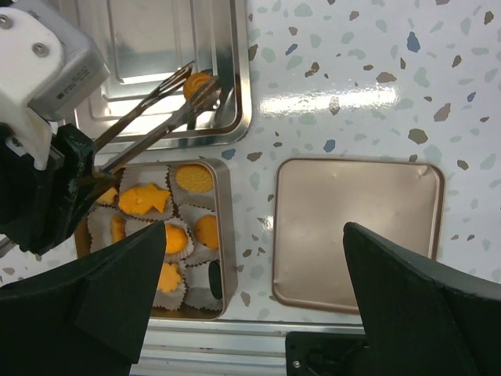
<question>Compute the lateral displacement of the metal tray at pixel (394, 199) from the center of the fingertips. Tell me briefly.</question>
<answer>It's 159 millimeters right.</answer>
<question>After a 63 millimeters push forward along its pointing axis, is the end effector still shy of the metal tray at pixel (394, 199)? Reply YES or NO.</question>
<answer>YES</answer>
